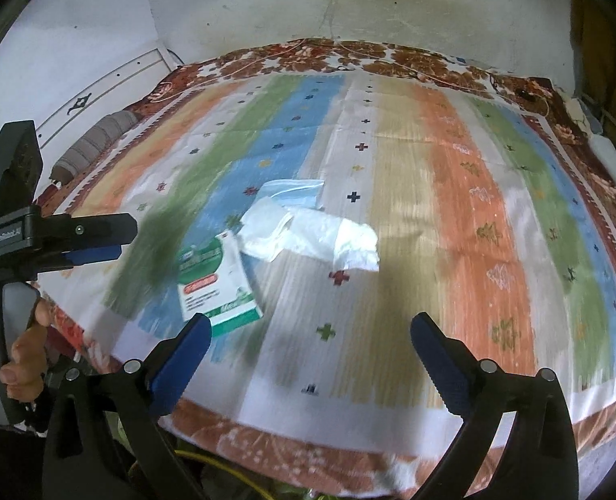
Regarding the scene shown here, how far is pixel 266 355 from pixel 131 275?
0.21m

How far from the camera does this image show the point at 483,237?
25.4cm

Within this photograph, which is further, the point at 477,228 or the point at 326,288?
the point at 477,228

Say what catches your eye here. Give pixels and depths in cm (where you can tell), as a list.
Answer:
- grey bolster (98, 142)
- white wall (353, 11)
- carton (216, 281): 21.9 cm
- tissue (313, 240): 25.3 cm

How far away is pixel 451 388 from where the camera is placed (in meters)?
0.07

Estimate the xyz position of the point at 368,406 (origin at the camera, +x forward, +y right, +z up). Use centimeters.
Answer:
(16.3, 4.8, -12.4)

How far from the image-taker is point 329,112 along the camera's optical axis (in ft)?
1.52

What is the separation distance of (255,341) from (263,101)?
58.0 cm

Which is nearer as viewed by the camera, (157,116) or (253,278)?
(253,278)

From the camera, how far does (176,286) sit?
254 mm

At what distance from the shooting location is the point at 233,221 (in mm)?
308

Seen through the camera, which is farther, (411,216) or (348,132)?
(348,132)

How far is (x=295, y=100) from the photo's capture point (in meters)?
0.53

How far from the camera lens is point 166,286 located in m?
0.26

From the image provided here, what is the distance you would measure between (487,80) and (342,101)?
25.38 inches

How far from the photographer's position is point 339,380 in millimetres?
181

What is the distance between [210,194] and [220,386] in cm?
26.6

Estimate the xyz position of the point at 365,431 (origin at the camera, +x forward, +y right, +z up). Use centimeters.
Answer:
(15.1, 4.4, -14.1)
